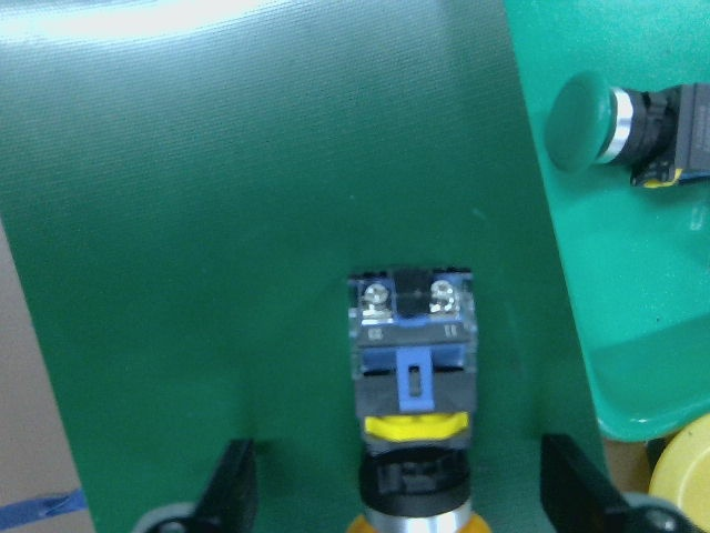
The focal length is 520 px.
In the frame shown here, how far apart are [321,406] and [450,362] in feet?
0.14

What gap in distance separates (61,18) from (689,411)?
25.4cm

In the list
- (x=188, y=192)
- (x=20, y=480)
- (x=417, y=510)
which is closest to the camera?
(x=417, y=510)

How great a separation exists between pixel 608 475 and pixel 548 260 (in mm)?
67

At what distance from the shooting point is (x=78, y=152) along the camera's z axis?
138 millimetres

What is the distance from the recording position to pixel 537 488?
153 mm

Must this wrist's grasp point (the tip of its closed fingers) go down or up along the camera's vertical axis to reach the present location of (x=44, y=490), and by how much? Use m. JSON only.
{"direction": "down", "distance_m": 0.035}

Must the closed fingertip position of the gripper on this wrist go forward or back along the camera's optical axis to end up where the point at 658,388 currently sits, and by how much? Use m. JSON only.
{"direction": "forward", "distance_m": 0.053}

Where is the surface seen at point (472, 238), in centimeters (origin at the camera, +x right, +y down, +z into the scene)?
(3.3, -0.8, 14.8)

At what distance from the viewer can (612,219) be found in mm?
223

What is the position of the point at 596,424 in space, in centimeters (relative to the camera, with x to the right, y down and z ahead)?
(7.1, 4.7, 15.3)

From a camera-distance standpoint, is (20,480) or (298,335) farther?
(20,480)

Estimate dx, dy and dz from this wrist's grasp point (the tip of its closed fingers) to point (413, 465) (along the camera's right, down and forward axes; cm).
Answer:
(0.2, -1.0, -3.7)

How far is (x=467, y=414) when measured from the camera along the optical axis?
0.421 feet

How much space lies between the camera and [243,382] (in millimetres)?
145

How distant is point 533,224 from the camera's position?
149 mm

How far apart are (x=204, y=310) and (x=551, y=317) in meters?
0.10

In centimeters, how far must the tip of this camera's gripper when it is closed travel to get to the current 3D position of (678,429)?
12.4

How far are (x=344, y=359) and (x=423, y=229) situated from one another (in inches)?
1.70

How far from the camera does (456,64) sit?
0.14m

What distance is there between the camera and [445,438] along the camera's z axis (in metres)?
0.12

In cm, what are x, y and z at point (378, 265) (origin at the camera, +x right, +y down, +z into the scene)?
(0.6, 0.0, 14.6)

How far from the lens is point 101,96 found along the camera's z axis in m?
0.14

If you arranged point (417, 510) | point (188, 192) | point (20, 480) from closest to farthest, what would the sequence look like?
point (417, 510) → point (188, 192) → point (20, 480)

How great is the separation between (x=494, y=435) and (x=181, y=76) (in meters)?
0.13

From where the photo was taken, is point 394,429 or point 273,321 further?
point 273,321

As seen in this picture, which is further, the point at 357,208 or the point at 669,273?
the point at 669,273
